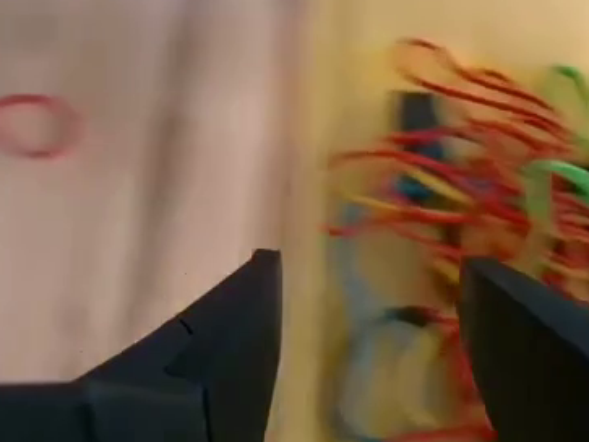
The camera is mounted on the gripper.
the translucent yellow bin @ column 531, row 0 side-to-side offset = right: 8.1 cm
gripper-frame up/down to the translucent yellow bin @ column 531, row 0 = up: 4.7 cm
viewer distance to the translucent yellow bin @ column 531, row 0 = 23.6 cm
